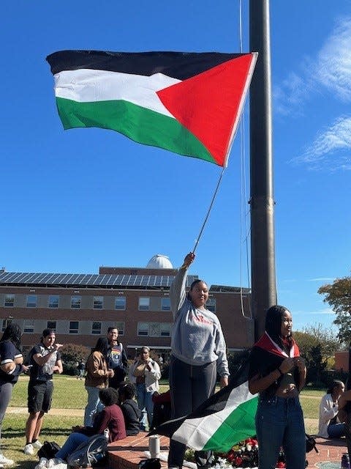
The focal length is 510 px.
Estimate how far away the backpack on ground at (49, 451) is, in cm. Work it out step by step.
Edge pixels: (38, 450), (59, 450)
True span ≈ 24.9 cm
Span in pixels = 59 - 38 = 21 px
Distance = focal length · true span / span in pixels = 510 · 24.9 / 21 = 604.7 cm
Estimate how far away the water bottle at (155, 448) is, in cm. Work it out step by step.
Edge pixels: (154, 435), (154, 458)
True span ≈ 23.1 cm
Span in pixels = 458 - 435 = 23 px
Distance = focal length · true span / span in pixels = 510 · 23.1 / 23 = 512.2 cm
